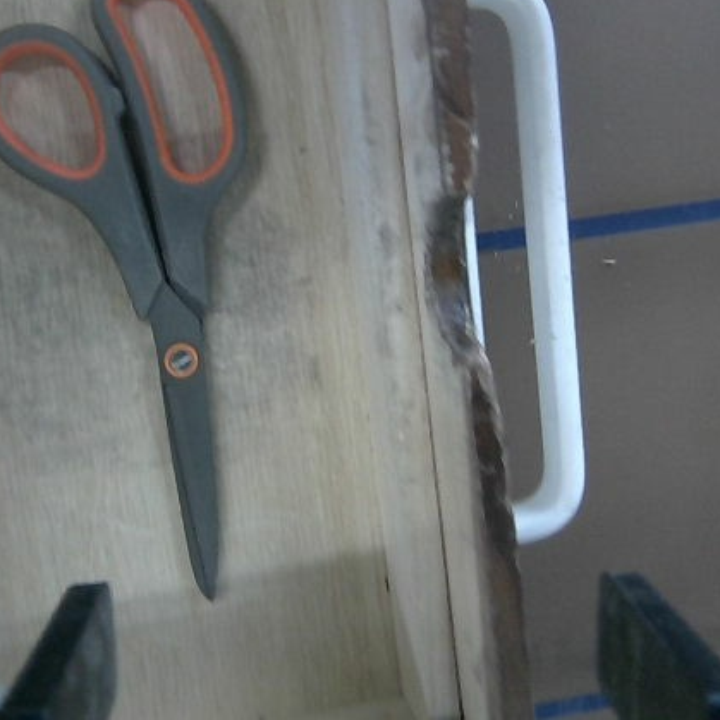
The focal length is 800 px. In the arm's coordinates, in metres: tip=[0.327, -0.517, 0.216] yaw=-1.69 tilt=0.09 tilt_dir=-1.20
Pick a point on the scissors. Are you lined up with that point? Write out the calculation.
Scissors: at (152, 208)
Where the gripper would land: (306, 466)
Offset right in the picture ≈ -0.046 m
Offset up in the picture ≈ 0.085 m
Picture right, in the arm's axes = (cos(yaw), sin(yaw)) = (cos(-1.69), sin(-1.69)) = (-0.119, -0.993)
Picture up, in the arm's axes = (-sin(yaw), cos(yaw)) = (0.993, -0.119)
Move = offset right × picture right + offset up × picture up = -0.046 × (-0.119, -0.993) + 0.085 × (0.993, -0.119) = (0.090, 0.036) m
Target = tip + move = (0.327, -0.517) + (0.090, 0.036) = (0.417, -0.481) m
Distance to move = √(0.090² + 0.036²) = 0.097 m
Lined up (within 0.02 m)? 0.097 ≥ 0.02, so no
